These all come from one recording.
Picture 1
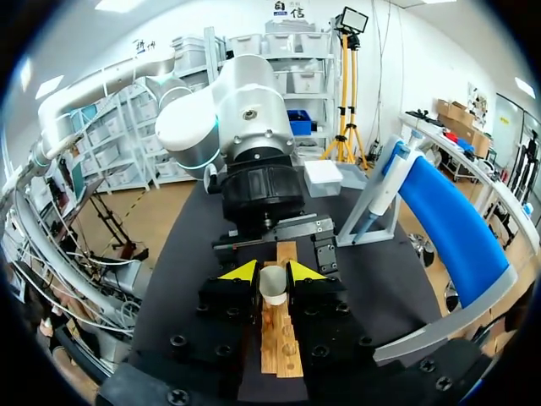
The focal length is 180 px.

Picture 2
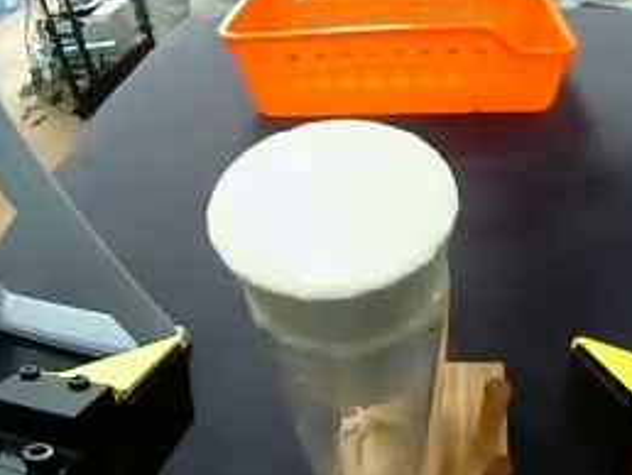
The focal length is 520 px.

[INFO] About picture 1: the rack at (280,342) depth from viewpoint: 19 cm.
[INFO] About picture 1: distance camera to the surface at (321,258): 18 cm.
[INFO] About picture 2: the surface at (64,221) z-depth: 22 cm.
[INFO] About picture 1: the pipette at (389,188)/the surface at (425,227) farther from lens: The pipette at (389,188).
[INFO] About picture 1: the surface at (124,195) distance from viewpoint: 214 cm.
